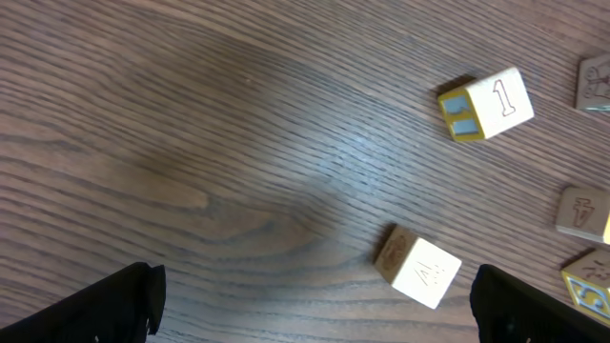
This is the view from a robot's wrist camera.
Give me the fingertip distance to the pale block @ (416, 266). I need it in centimetres. Tell me briefly. Close to 9.0 centimeters.
